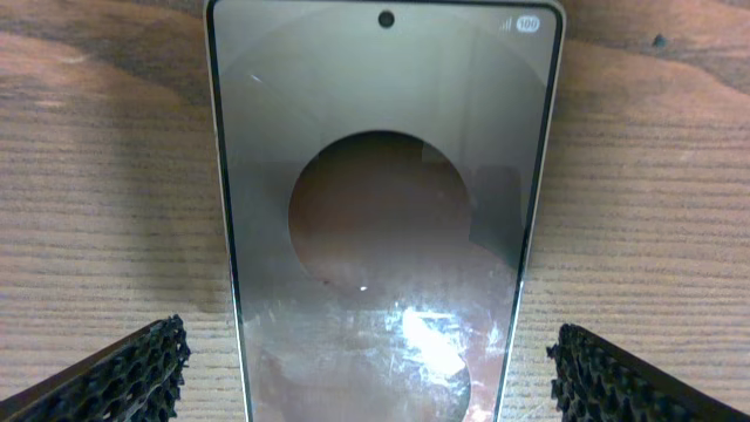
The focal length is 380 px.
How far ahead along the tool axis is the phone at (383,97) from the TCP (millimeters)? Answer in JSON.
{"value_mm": 18}

